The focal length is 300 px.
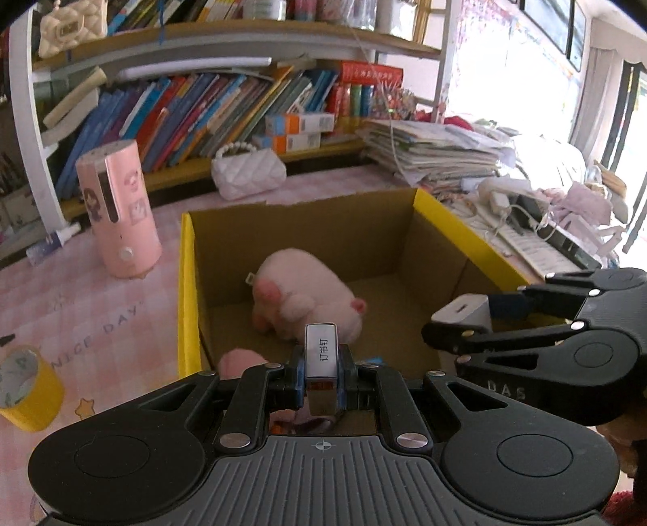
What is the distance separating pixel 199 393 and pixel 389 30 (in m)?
0.727

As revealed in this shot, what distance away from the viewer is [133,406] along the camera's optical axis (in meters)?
0.065

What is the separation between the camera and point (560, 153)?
167.0 centimetres

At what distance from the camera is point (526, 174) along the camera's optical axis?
1.233m

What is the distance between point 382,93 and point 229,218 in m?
0.619

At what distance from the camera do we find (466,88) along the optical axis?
109.8 centimetres

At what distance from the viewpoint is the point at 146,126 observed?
449mm

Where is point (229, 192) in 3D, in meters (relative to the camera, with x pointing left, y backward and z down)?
(0.163, -0.483, -0.148)

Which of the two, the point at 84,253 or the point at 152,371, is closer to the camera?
the point at 152,371

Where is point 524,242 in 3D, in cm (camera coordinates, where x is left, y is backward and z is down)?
(-35.6, -45.3, -6.5)

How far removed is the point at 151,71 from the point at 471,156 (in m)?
0.646

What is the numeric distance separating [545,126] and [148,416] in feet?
8.887

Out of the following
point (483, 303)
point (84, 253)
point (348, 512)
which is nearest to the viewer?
point (348, 512)

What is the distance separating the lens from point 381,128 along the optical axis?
584mm

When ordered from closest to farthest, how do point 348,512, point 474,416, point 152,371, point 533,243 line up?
1. point 348,512
2. point 474,416
3. point 152,371
4. point 533,243

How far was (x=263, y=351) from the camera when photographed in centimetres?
27.5

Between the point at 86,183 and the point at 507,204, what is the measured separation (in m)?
0.671

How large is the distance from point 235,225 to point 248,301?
9.2 cm

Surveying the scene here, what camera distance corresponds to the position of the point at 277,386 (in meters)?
0.094

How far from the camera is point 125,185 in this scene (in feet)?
0.897

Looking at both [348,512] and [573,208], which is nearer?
[348,512]

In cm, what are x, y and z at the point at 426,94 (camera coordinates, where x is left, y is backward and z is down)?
(-37.6, -92.3, -68.5)
